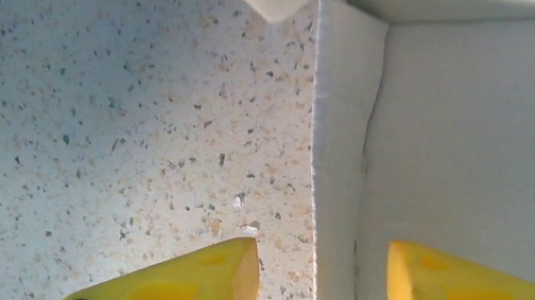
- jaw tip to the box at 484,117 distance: 6.9 centimetres
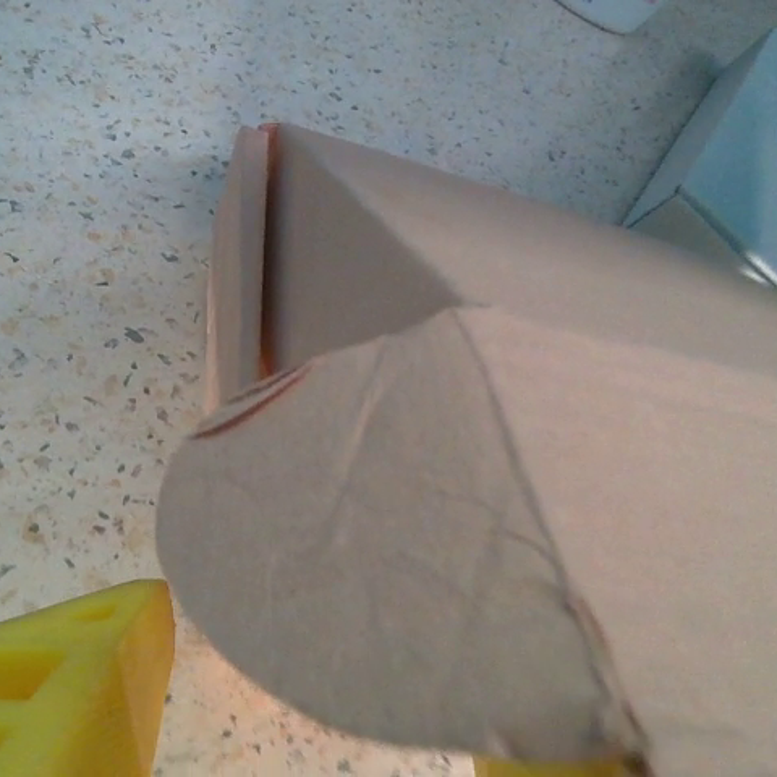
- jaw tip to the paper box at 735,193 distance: 24.2 centimetres
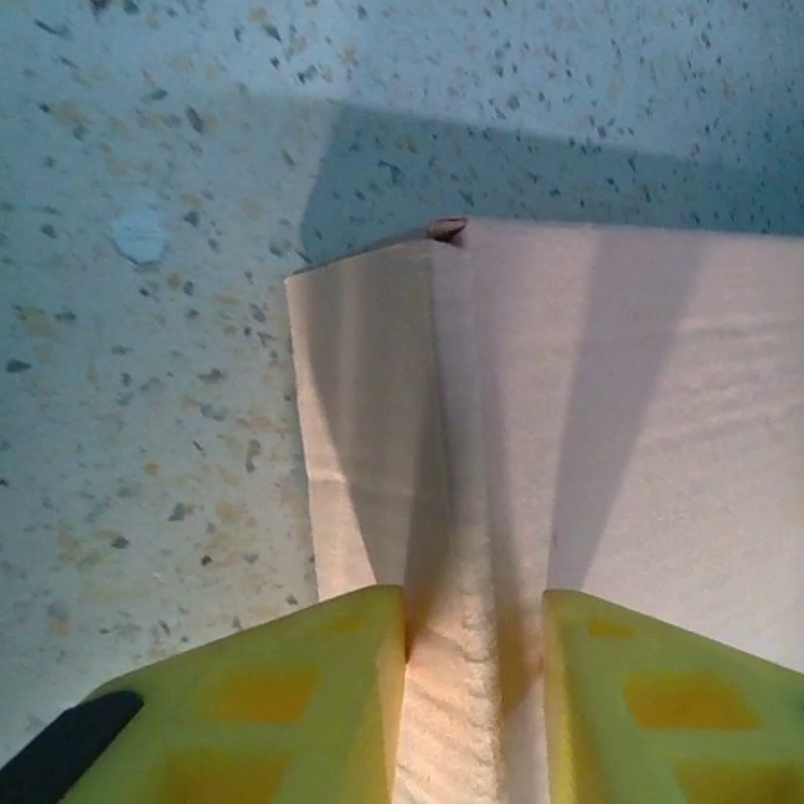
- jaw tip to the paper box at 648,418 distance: 4.2 centimetres
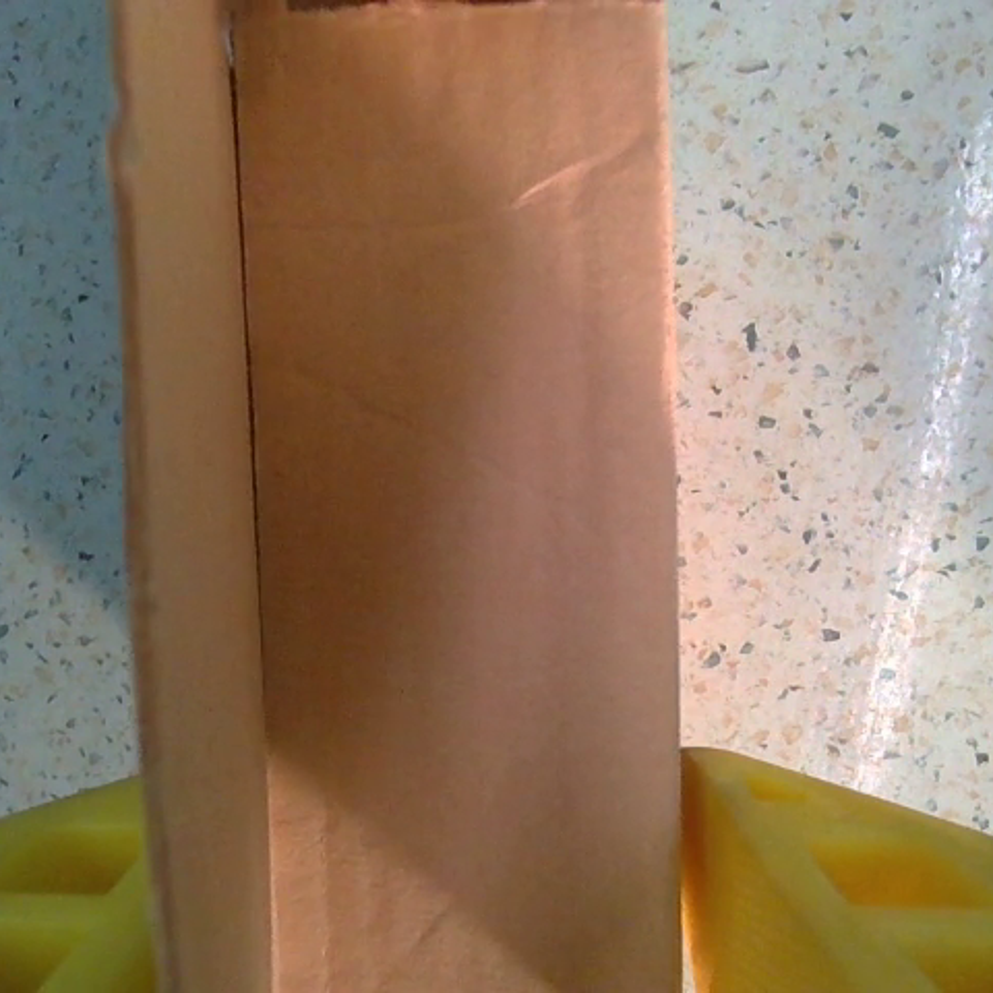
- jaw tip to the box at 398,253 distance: 6.0 centimetres
